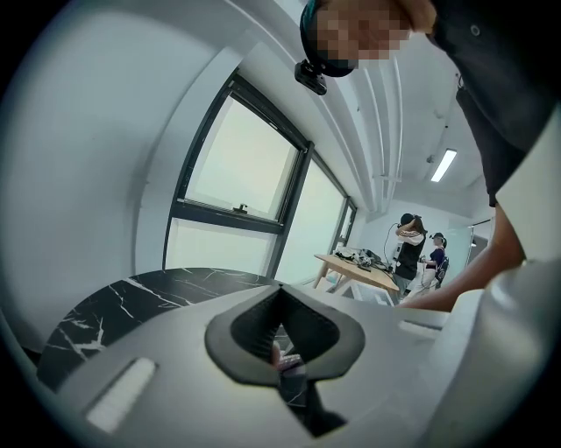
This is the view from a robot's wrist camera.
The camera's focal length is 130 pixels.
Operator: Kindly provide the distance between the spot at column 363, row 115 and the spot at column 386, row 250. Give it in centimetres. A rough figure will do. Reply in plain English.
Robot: Somewhere around 349 centimetres.
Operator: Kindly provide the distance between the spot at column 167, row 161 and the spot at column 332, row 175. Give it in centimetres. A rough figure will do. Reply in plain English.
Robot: Somewhere around 183 centimetres.
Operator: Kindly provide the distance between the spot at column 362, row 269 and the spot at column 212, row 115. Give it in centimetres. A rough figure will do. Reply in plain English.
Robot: Somewhere around 165 centimetres.
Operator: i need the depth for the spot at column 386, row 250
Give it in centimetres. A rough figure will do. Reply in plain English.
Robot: The spot at column 386, row 250 sits about 295 centimetres away.
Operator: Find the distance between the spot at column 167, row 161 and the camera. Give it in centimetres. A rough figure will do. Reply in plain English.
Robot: It's about 30 centimetres away.
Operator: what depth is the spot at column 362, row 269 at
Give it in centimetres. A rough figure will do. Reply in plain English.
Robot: It's 112 centimetres away.
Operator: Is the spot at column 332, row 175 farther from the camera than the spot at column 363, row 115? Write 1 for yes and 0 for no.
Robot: 1
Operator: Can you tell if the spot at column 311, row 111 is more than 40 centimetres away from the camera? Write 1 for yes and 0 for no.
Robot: 1
